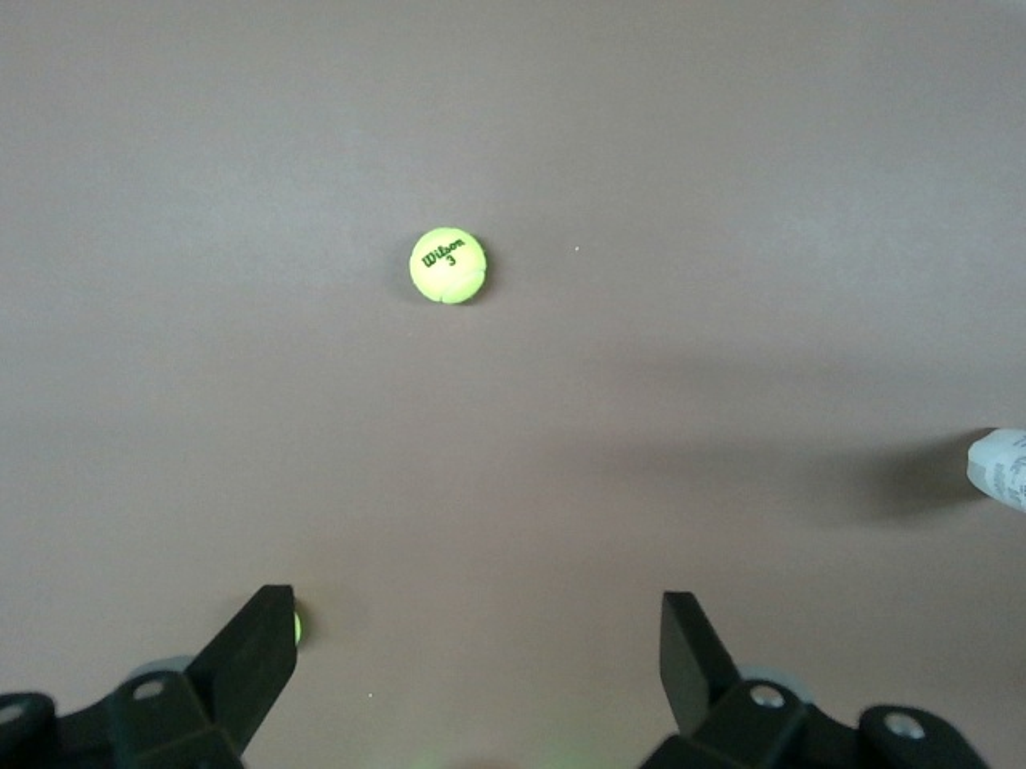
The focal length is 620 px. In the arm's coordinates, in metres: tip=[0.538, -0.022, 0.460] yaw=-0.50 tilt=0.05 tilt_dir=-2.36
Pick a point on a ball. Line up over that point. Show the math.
Ball: at (446, 260)
Where the gripper would land: (514, 392)
Offset right in the image ≈ -0.055 m
Offset up in the image ≈ 0.126 m
Image right, in the arm's axes = (cos(yaw), sin(yaw)) = (cos(-0.50), sin(-0.50)) = (0.878, -0.479)
Image up, in the arm's axes = (-sin(yaw), cos(yaw)) = (0.479, 0.878)
Move = offset right × image right + offset up × image up = -0.055 × (0.878, -0.479) + 0.126 × (0.479, 0.878) = (0.012, 0.137) m
New position = tip + move = (0.538, -0.022) + (0.012, 0.137) = (0.550, 0.115) m
Distance to move = √(0.012² + 0.137²) = 0.138 m
Lined up to begin with (within 0.02 m)? 0.138 ≥ 0.02, so no
